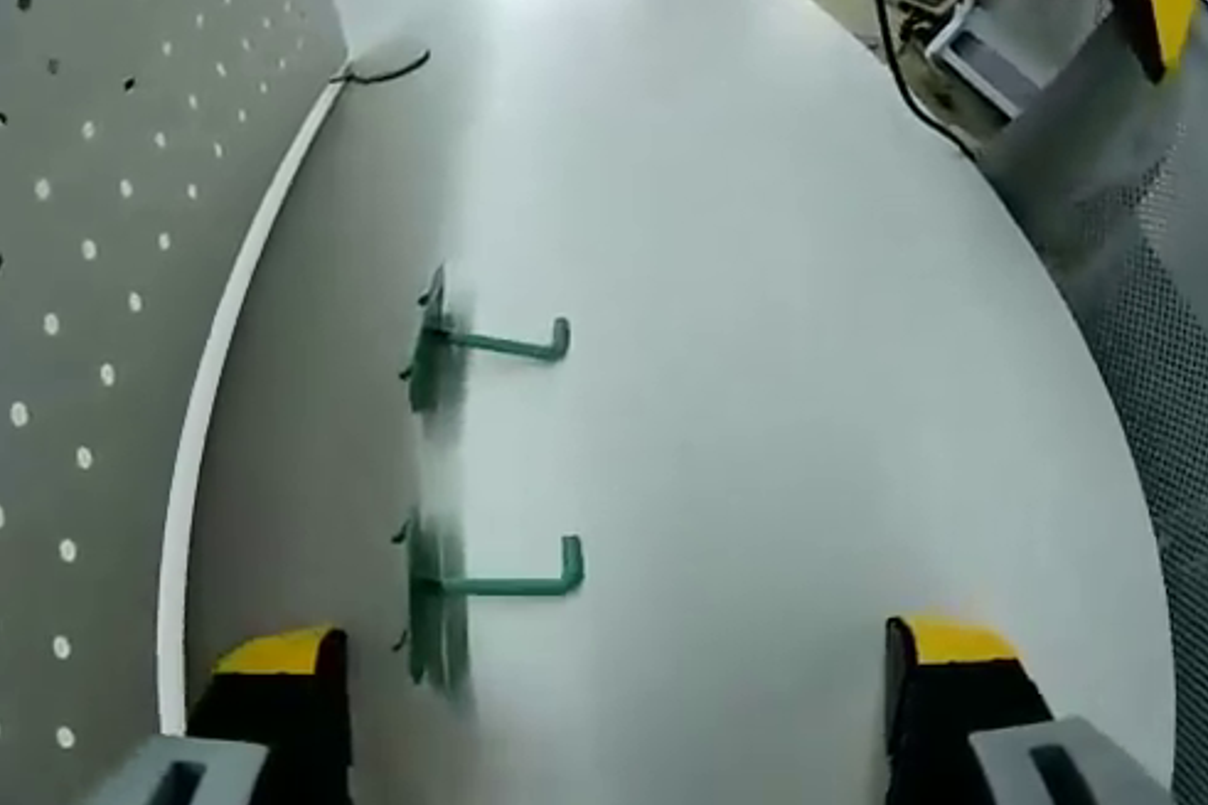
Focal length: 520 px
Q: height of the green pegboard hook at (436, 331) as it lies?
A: It stands 1.6 cm high.
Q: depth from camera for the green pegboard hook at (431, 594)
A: 11.5 cm or so.
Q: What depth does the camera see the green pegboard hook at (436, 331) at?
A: Roughly 14.5 cm from the viewpoint.
